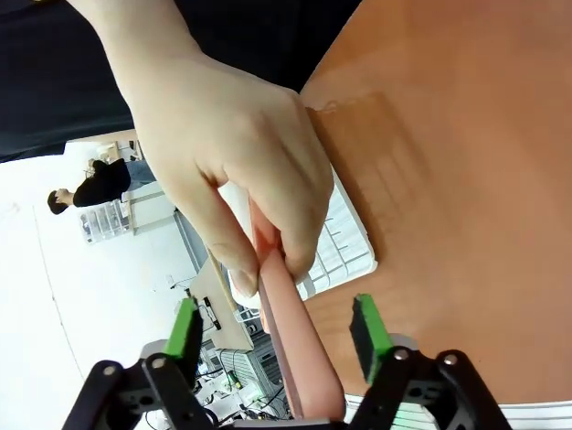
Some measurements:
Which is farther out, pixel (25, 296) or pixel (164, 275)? pixel (164, 275)
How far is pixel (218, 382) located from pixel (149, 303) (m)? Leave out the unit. 3.00
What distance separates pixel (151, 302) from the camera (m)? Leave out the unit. 4.96
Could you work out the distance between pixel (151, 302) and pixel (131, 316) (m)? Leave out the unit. 0.42
